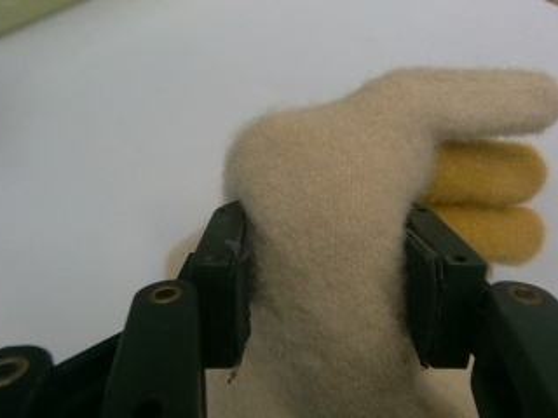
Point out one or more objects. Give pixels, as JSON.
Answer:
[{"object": "cream woollen glove", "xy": [328, 175]}]

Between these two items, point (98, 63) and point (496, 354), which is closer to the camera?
point (496, 354)

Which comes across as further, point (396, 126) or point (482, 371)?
point (396, 126)

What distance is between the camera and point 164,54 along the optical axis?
26.0cm

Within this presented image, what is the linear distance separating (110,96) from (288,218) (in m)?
0.199

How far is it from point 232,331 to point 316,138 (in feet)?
0.184

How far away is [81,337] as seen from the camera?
16.7cm

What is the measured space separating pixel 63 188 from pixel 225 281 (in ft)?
0.570

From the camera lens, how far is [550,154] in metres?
0.208

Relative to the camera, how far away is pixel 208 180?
0.207 m

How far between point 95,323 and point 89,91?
0.152 metres

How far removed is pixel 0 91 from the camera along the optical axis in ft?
0.808

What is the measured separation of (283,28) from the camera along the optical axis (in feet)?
0.890

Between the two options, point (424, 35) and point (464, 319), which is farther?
point (424, 35)

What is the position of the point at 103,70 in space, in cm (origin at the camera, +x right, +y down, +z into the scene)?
(-11.7, -9.2, 25.4)

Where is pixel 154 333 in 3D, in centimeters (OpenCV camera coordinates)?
(-2.0, 2.0, 6.1)

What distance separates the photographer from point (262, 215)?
0.096m

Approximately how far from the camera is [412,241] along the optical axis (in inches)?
3.41
